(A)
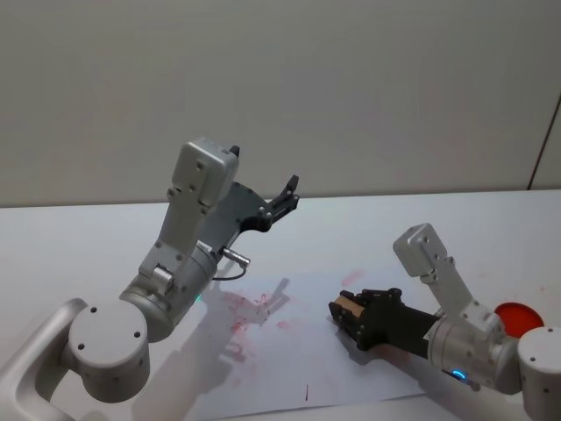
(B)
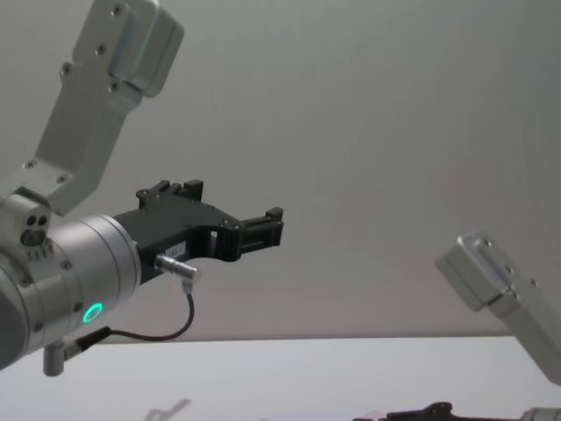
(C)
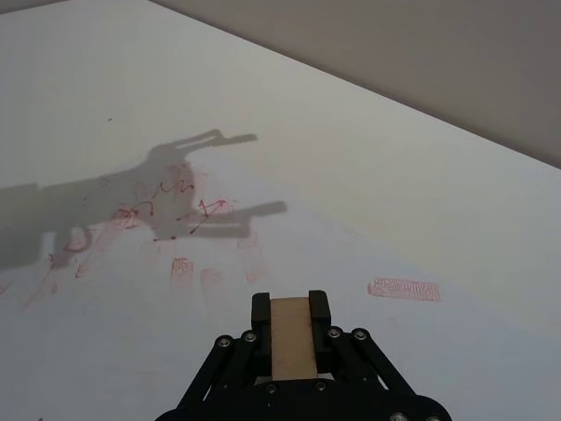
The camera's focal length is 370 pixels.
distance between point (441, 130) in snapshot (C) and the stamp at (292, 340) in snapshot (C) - 21.7 cm
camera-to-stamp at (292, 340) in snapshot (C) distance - 14.8 cm
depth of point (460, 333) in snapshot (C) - 18.0 cm
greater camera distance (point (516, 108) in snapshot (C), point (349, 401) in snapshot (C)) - point (516, 108) in snapshot (C)
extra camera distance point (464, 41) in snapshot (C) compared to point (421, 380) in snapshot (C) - 13.2 cm
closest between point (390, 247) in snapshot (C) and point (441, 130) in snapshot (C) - point (390, 247) in snapshot (C)
